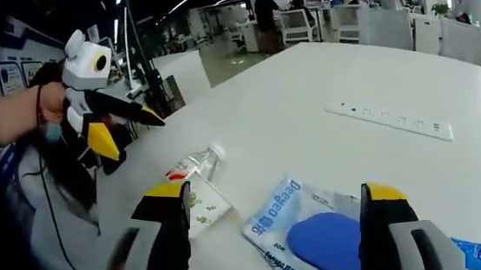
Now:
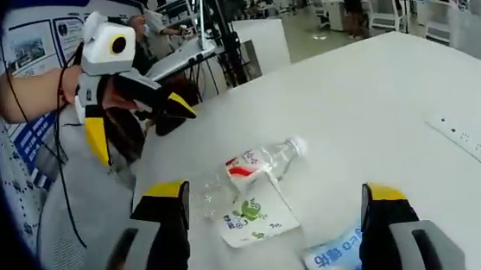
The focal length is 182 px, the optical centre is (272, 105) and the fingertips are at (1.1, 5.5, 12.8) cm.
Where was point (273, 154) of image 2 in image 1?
[199, 160]
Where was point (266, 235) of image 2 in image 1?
[208, 220]
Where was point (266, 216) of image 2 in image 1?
[201, 201]
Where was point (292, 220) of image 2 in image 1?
[225, 204]
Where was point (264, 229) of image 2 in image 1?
[204, 212]
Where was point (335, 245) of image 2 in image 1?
[263, 213]
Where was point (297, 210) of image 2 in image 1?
[228, 198]
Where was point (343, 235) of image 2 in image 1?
[266, 204]
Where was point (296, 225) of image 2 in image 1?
[229, 207]
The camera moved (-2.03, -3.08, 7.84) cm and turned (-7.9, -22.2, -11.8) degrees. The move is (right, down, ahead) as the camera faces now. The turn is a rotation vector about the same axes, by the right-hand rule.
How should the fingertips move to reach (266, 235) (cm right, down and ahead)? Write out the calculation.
In image 1: (208, 220)
Lens distortion: too large to triangulate
Estimated depth ~ 15.8 cm
Right of the camera ~ -0.6 cm
Down from the camera ~ 14.0 cm
From the fingertips = (right, down, depth) - fingertips = (-0.6, 14.0, 15.8) - (1.1, 5.5, 12.8) = (-1.7, 8.5, 3.0) cm
Between the fingers? no
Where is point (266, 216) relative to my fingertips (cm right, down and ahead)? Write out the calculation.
In image 1: (201, 201)
Lens distortion: noticeable, but triangulation still works here
Without the rotation = (201, 201) rotated by (7.9, 22.2, 11.8) degrees = (263, 157)
Parallax in y = 157 - 216 = -59 px
Pixels from centre = 157 - 105 = 52 px
Depth = (focal length * move down - pixels from centre * move ahead) / parallax = (182 * (-3.08) - 52 * 7.84) / (-59) = (-560.56 - 407.68) / (-59) = -968.24 / (-59) = 16.4 cm
Right of the camera ~ -0.6 cm
Down from the camera ~ 11.5 cm
From the fingertips = (right, down, depth) - fingertips = (-0.6, 11.5, 16.4) - (1.1, 5.5, 12.8) = (-1.7, 6.0, 3.6) cm
Between the fingers? no
